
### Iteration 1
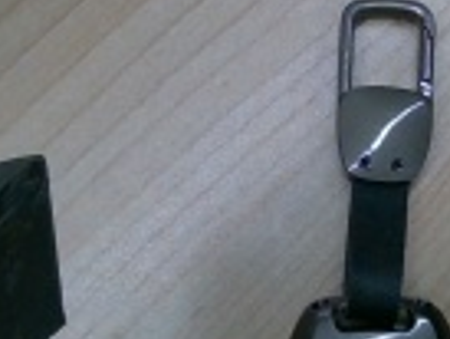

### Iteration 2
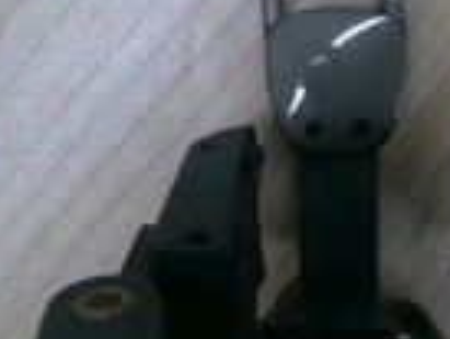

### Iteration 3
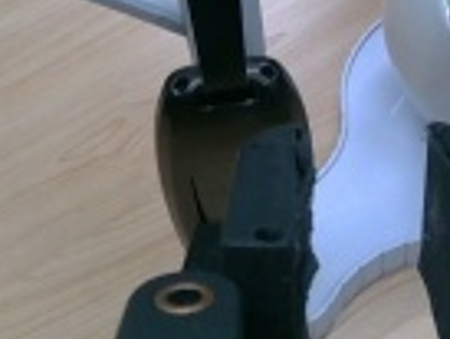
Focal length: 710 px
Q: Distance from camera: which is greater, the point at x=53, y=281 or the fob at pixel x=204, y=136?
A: point at x=53, y=281
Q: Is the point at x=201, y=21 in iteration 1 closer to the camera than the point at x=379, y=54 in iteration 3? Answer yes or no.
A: yes
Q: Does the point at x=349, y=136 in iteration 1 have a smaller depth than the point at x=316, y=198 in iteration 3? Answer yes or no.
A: yes
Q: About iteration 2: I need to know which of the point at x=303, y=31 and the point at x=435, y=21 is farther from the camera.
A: point at x=435, y=21
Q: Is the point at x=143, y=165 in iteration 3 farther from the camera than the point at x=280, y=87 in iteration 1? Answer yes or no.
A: yes
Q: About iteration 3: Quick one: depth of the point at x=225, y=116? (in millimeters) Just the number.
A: 174
